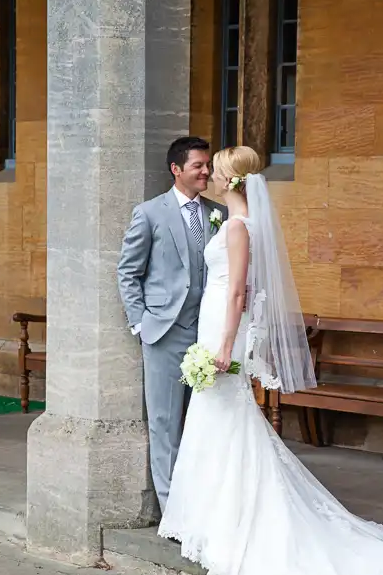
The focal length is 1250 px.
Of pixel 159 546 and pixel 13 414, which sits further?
pixel 13 414

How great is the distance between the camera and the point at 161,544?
20.1 ft

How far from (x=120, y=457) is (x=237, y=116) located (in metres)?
4.48

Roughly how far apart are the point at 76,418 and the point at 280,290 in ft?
4.43

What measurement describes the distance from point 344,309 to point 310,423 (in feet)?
3.00

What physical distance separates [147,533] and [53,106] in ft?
7.40

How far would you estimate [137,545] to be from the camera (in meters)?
6.26

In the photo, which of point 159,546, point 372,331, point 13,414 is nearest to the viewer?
point 159,546

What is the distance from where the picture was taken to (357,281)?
30.1 ft

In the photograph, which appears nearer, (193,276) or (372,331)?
(193,276)

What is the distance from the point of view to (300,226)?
9.54m

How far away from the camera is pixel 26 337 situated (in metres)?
10.7

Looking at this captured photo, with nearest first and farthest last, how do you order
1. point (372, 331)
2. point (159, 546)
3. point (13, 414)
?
point (159, 546) → point (372, 331) → point (13, 414)

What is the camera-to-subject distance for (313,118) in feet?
31.1

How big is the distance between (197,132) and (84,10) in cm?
415

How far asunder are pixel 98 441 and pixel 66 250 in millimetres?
1004

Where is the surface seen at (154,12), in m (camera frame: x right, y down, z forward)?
(-0.19, -1.39, 6.34)

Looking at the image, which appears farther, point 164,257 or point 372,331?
point 372,331

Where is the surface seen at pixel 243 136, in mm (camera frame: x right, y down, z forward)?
(417, -1210, 10023)

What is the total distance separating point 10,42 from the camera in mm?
12470

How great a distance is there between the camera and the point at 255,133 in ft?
33.0

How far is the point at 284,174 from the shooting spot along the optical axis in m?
9.82

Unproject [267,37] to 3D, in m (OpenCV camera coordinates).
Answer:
(0.61, -2.00, 9.98)
